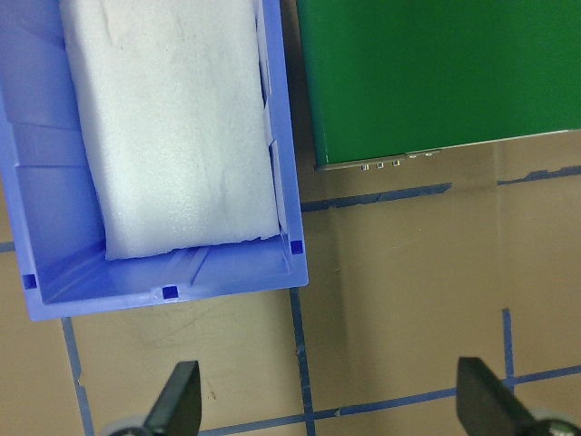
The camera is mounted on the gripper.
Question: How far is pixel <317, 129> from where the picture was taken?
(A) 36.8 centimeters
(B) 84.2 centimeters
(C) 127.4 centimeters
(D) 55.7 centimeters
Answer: A

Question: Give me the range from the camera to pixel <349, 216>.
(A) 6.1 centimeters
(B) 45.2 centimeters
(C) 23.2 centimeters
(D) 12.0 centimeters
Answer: B

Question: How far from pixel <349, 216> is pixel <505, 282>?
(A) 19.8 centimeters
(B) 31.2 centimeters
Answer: A

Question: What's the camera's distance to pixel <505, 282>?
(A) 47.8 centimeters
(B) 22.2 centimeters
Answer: A

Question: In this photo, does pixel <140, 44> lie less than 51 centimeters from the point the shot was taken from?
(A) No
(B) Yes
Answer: B

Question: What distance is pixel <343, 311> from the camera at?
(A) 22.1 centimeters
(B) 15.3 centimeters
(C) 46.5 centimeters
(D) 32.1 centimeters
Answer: C

